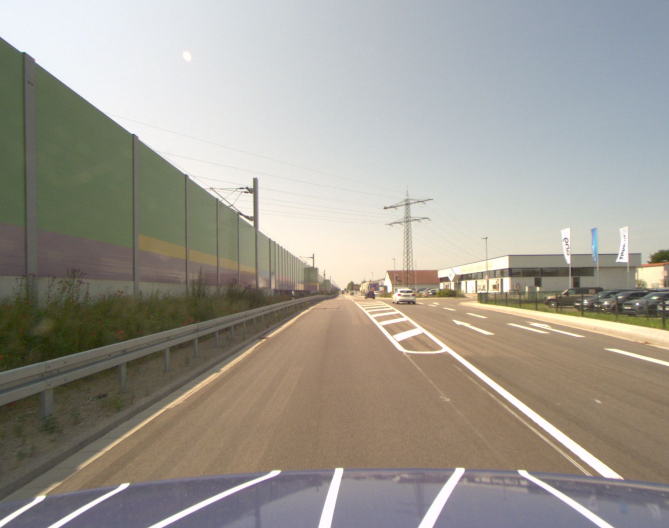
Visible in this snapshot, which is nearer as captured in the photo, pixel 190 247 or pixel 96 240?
pixel 96 240

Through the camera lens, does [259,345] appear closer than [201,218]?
Yes

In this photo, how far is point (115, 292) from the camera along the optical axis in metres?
10.2

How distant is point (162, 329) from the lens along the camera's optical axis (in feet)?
32.8

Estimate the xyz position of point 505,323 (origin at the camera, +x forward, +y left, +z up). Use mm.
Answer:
(17308, -8478, -2951)

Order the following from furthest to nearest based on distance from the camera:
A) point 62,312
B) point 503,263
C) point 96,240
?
point 503,263, point 96,240, point 62,312

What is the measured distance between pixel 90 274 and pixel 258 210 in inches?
741

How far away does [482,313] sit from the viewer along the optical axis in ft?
78.3

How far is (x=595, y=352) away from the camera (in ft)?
30.5

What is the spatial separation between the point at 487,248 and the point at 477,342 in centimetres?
3431

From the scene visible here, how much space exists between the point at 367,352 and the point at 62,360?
639cm

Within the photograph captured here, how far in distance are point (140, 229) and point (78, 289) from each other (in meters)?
4.72

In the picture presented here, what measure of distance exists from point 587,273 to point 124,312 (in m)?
71.5

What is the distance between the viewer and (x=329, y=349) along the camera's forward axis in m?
9.34

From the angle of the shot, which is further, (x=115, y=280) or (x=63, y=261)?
(x=115, y=280)

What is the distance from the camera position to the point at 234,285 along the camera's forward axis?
18386 millimetres

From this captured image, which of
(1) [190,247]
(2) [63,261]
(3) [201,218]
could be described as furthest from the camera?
(3) [201,218]

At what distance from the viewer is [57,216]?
833 cm

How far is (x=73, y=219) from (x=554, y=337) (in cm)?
1489

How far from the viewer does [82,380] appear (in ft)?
14.4

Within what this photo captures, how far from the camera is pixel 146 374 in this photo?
23.1ft

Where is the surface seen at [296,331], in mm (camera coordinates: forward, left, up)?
(13296, 1383, -2579)

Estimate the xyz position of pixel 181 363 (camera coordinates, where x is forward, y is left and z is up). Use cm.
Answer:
(801, 345, -227)
